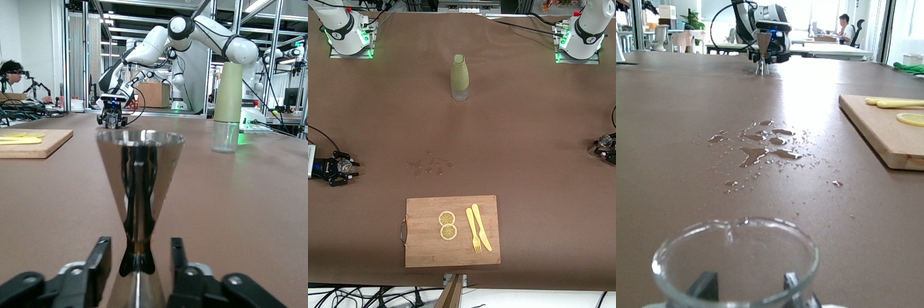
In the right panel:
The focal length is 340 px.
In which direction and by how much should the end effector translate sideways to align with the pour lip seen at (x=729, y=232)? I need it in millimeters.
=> left: 10 millimeters
